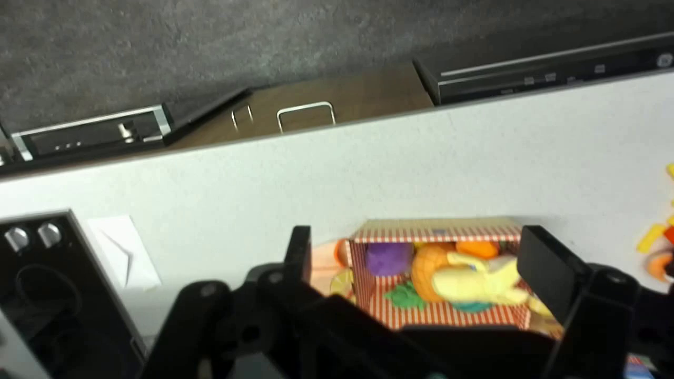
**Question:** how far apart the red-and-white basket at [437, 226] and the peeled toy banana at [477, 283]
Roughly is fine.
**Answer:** 12 cm

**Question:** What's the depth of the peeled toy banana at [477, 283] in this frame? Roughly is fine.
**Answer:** 52 cm

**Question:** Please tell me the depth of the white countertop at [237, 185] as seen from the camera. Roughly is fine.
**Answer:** 68 cm

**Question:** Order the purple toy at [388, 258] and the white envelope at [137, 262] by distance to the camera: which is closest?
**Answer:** The purple toy

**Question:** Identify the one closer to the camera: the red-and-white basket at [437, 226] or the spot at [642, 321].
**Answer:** The spot at [642, 321]

